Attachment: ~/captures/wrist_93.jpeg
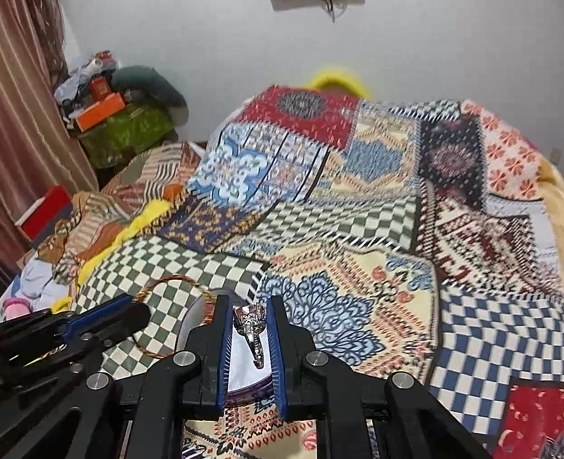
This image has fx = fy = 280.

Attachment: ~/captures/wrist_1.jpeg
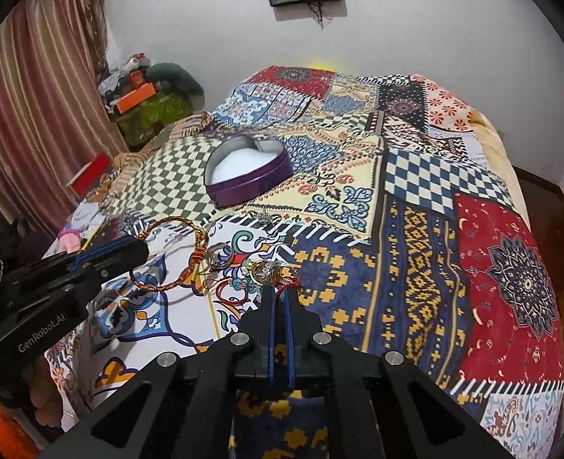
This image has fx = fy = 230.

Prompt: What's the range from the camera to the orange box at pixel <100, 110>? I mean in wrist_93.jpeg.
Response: 1124 mm

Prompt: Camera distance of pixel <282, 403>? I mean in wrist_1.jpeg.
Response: 77 mm

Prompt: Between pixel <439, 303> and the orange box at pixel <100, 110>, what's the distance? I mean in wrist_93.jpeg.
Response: 1547 mm

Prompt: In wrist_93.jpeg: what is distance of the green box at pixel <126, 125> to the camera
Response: 1266 mm

